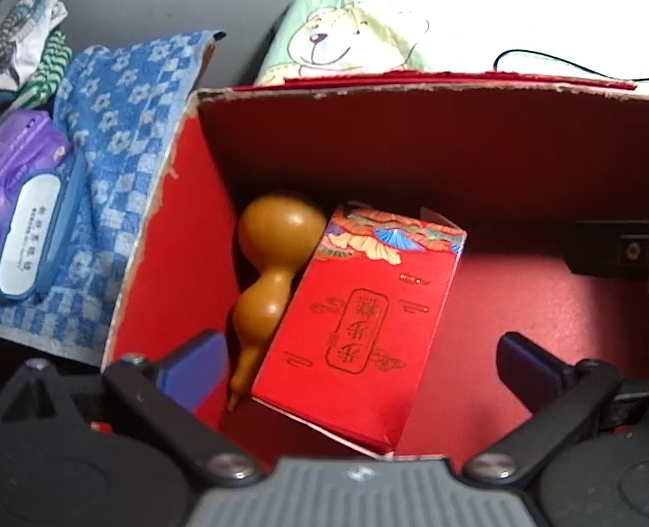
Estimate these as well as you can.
shallower of point column 503, row 222 and point column 81, row 132	Point column 503, row 222.
shallower of point column 287, row 61 and point column 360, row 257	Point column 360, row 257.
shallower of point column 247, row 224 and point column 52, row 194	Point column 247, row 224.
point column 386, row 447 distance from viewpoint	199 mm.
measured distance point column 287, row 61 to point column 247, row 224	235 mm.
